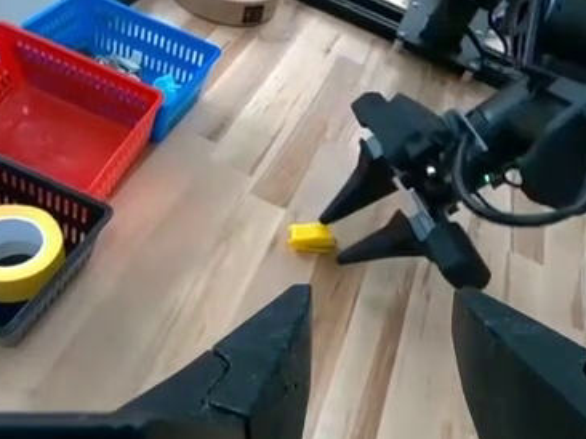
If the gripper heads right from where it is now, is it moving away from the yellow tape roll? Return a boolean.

true

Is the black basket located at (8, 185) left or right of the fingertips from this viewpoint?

left

